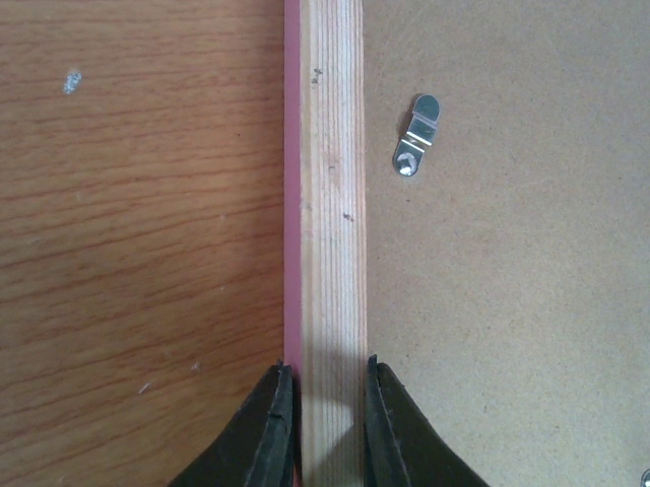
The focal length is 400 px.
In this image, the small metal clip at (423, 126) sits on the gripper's right.
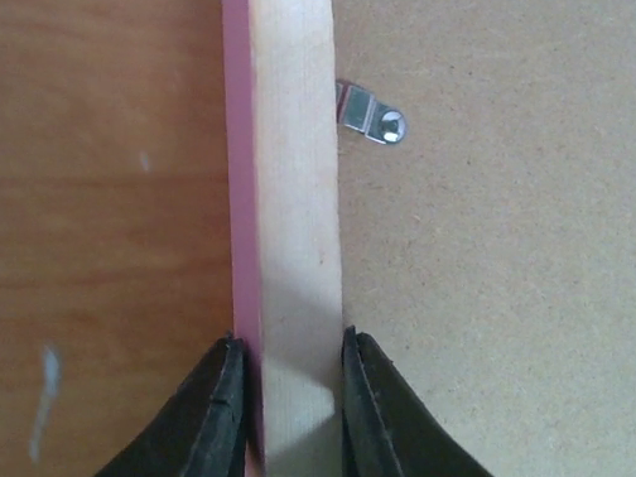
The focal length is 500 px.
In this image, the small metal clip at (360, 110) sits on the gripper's right.
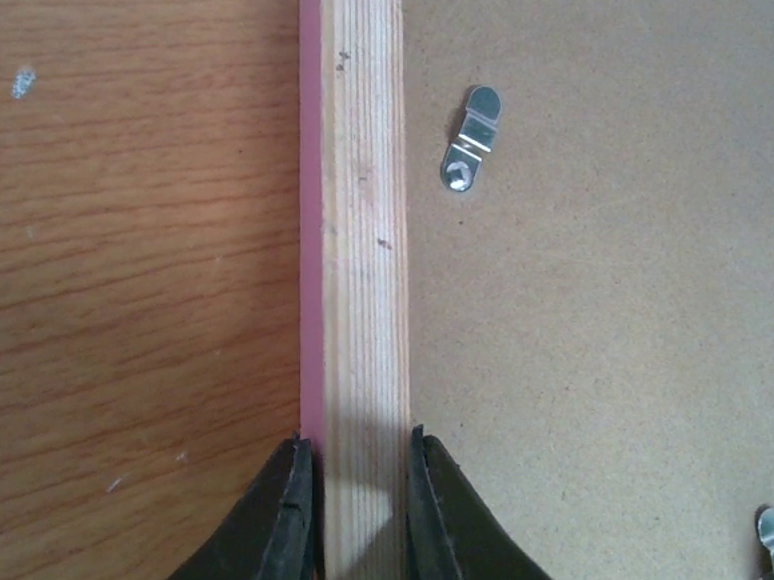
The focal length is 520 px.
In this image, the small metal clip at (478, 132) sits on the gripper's right.
